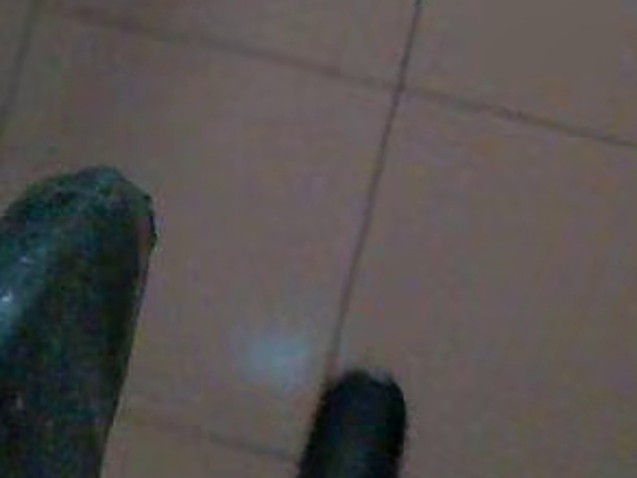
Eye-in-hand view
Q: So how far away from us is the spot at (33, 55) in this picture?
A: approximately 70.2 cm
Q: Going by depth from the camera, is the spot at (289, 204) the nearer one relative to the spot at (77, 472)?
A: no
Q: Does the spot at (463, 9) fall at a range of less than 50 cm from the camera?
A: no
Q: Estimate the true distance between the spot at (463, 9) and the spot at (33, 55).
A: approximately 34.5 cm
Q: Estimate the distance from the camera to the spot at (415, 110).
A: approximately 69.3 cm
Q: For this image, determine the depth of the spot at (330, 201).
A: approximately 69.3 cm
